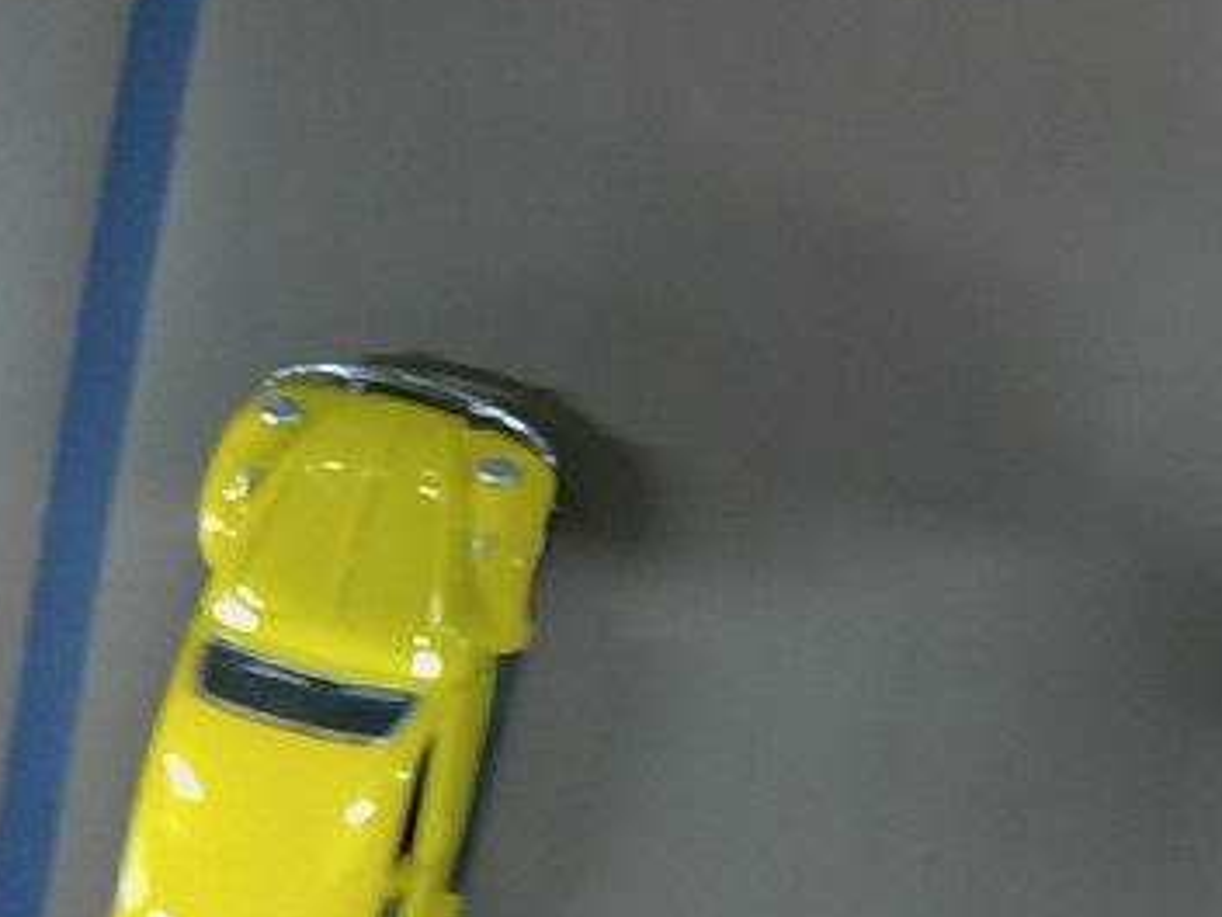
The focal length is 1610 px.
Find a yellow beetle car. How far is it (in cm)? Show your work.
Pixel: (383, 494)
Edges: (163, 703), (475, 771)
Size in pixels = sqrt((475 - 163)^2 + (771 - 703)^2) = 319 px
Physical size: about 4.3 cm
Depth = focal length * physical size / size in pixels = 1610 * 4.3 / 319 = 21.7 cm
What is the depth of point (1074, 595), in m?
0.246
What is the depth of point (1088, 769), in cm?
24.8
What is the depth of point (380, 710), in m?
0.216
